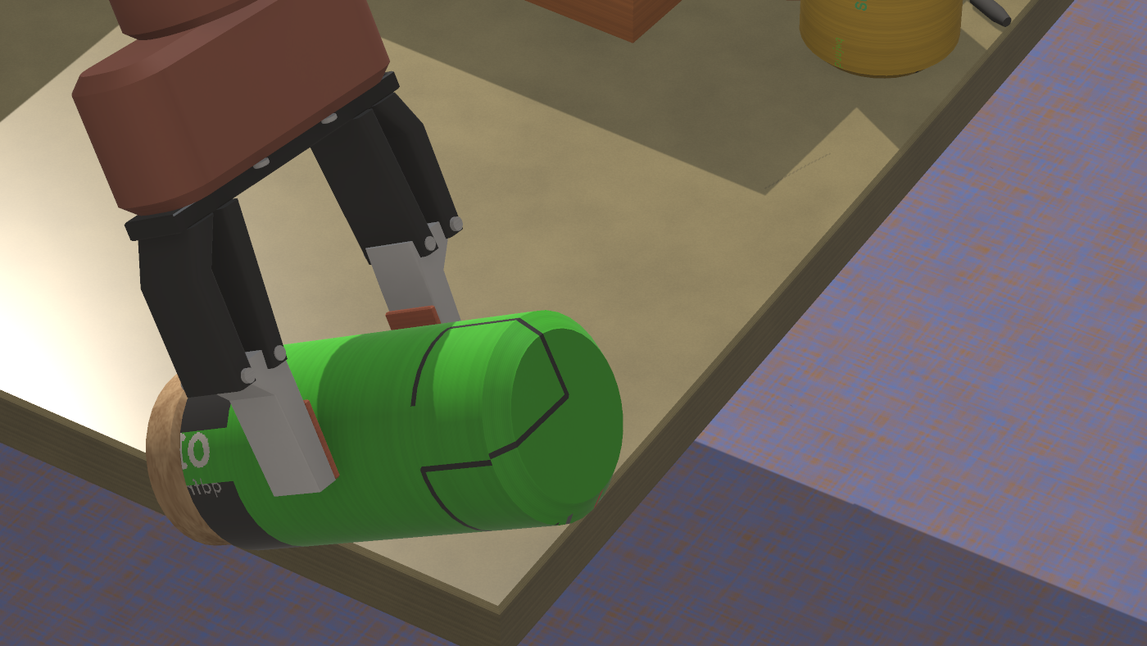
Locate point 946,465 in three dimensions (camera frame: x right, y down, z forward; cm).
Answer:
(25.7, 9.8, 240.9)

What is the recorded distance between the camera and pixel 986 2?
1563mm

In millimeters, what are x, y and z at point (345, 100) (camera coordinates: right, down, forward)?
(-69, -67, 1058)

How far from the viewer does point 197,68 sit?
1.01m

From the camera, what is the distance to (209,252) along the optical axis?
1.01 m

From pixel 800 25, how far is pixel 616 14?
81 mm

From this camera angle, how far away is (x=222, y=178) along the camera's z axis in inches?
39.86

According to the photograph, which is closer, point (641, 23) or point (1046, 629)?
point (641, 23)

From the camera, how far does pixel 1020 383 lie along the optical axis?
2.47 m

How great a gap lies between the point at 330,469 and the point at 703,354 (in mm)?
372

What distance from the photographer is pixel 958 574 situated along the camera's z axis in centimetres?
232.8

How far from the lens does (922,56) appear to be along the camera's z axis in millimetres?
1523

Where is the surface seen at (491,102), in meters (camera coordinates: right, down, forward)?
(-0.036, -0.096, 1.522)

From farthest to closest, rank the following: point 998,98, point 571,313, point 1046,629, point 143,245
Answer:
1. point 998,98
2. point 1046,629
3. point 571,313
4. point 143,245

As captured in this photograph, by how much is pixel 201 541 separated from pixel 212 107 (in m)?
0.17

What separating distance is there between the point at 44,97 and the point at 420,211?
48.5 centimetres

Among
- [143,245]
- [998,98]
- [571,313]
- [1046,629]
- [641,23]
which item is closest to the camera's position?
[143,245]

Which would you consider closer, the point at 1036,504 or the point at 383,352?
the point at 383,352

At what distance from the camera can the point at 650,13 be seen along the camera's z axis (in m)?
1.56

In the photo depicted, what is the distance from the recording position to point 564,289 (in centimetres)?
142.5

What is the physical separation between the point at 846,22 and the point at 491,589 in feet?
1.14

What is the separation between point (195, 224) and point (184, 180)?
0.049 ft

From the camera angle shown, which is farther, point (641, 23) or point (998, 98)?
point (998, 98)
